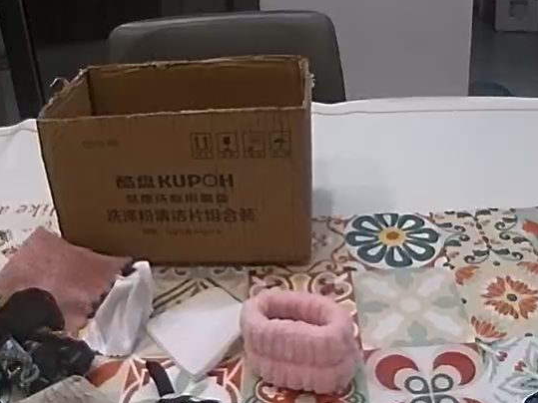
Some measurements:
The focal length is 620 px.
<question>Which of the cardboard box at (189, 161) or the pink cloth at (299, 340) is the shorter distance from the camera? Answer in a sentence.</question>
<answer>The pink cloth is closer.</answer>
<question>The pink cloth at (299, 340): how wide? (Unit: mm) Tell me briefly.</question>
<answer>Probably around 83 millimeters.</answer>
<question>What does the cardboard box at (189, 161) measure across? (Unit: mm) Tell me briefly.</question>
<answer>Just about 230 millimeters.</answer>
